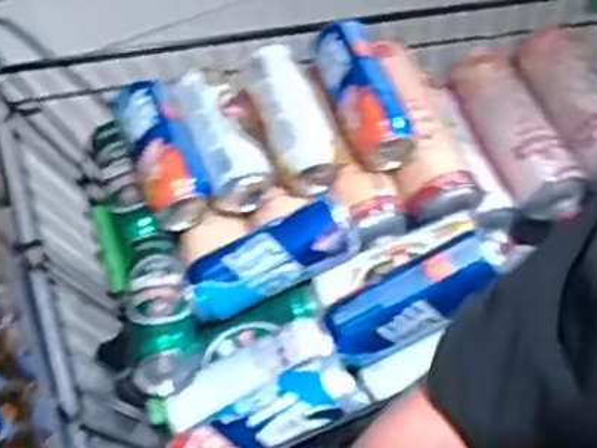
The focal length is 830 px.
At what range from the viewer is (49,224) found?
0.759m

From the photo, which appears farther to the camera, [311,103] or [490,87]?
[490,87]

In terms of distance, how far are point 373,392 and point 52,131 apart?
477 millimetres

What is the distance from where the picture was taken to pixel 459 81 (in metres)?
1.024

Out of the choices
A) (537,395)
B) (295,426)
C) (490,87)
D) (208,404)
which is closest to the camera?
(537,395)

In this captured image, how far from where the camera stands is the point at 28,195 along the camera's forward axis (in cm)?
74.1

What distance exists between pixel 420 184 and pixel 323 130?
0.387 feet

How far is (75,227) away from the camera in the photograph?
80.5 cm

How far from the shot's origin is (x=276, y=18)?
277.2cm

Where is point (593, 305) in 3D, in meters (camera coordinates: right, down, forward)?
(0.081, 0.022, 0.232)

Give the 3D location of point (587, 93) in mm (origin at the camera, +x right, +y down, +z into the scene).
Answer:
(327, -148, 958)

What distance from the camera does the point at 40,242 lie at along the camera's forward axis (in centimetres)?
71.7

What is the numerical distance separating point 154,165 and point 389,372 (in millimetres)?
313

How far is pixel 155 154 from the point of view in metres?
0.847

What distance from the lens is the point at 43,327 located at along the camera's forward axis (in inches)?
52.20

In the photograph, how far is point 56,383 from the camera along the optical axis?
129.6 centimetres

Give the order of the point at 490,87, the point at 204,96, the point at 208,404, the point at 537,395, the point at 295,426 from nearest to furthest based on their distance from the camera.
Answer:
1. the point at 537,395
2. the point at 295,426
3. the point at 208,404
4. the point at 204,96
5. the point at 490,87

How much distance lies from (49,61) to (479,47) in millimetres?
509

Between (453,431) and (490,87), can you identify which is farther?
(490,87)

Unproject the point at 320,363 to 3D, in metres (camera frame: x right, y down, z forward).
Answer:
(0.019, 0.118, 0.706)

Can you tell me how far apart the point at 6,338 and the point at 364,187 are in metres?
0.693

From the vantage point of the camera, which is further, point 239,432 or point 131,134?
point 131,134

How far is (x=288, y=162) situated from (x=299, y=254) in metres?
0.115
